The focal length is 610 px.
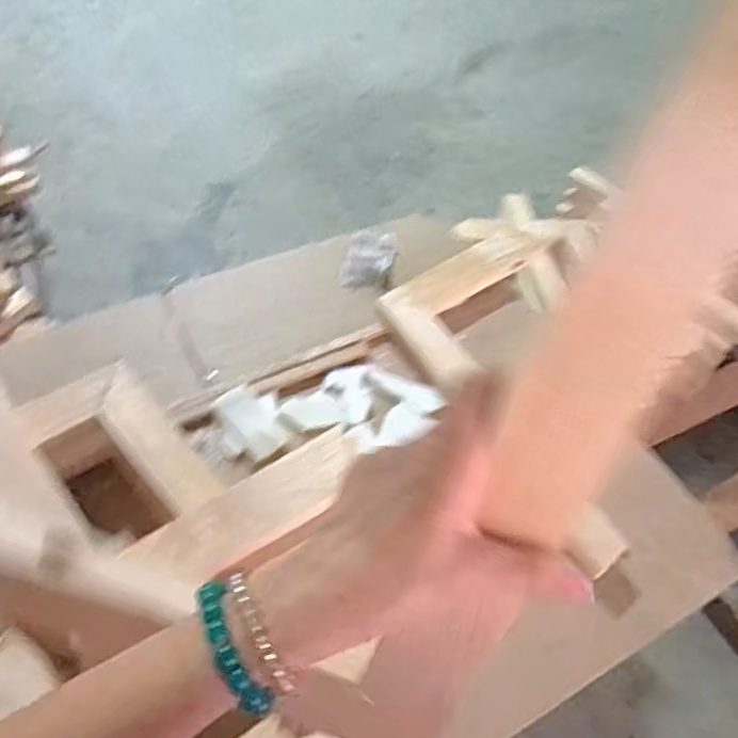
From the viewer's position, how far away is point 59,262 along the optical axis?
1.776 m

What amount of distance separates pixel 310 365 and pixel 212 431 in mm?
157

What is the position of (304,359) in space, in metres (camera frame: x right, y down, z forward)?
(-0.087, -0.012, 0.819)

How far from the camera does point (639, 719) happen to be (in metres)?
1.167

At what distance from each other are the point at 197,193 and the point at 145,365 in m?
1.373

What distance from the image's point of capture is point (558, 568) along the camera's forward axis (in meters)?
0.261

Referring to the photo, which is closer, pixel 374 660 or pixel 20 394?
pixel 374 660

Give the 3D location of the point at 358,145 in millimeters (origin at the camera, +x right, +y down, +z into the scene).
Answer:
(-37, -813, 2208)

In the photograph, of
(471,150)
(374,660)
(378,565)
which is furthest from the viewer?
(471,150)

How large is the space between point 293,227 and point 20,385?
1.390m

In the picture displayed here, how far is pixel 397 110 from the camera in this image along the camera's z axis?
7.555 ft

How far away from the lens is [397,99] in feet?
7.514

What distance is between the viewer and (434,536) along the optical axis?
24.8 cm

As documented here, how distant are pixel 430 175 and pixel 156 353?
1.741 meters

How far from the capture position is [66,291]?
5.646ft

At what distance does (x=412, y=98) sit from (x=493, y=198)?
491 millimetres

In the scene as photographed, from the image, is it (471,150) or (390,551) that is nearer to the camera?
(390,551)

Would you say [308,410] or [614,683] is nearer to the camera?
[308,410]

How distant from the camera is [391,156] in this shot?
2.263m

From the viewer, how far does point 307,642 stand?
0.238 meters

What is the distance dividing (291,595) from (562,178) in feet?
8.224

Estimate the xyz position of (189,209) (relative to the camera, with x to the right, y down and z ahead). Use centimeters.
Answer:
(-59.1, -52.4, 199.6)

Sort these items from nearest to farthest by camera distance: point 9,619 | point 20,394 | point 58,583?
point 58,583
point 9,619
point 20,394
